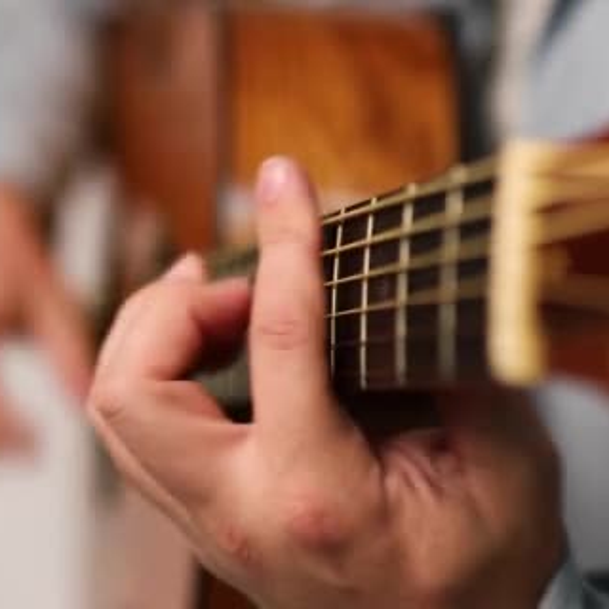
the fret wire seen at (450, 284) long side: 0.042 m
